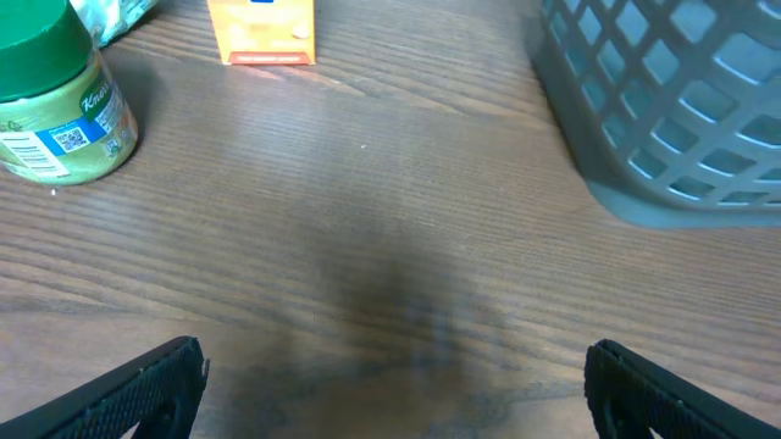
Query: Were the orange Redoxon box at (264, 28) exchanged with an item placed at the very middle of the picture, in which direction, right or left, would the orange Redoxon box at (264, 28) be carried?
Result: right
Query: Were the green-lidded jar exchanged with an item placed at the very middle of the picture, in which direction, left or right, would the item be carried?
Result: left
